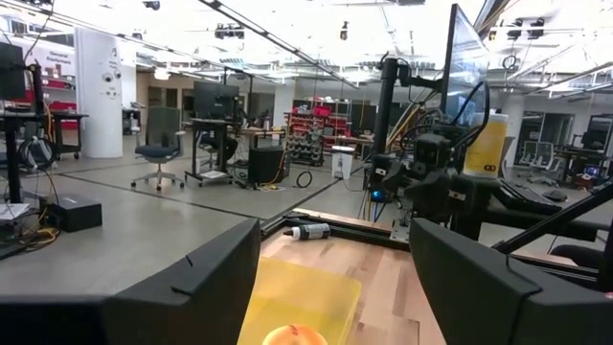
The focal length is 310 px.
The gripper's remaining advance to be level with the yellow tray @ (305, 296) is 30 cm.
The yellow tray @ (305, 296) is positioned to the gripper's left.
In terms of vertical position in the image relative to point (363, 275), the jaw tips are further up.
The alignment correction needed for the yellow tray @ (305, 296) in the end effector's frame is 2 cm left and 29 cm down.
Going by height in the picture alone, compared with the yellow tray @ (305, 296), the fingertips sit higher.
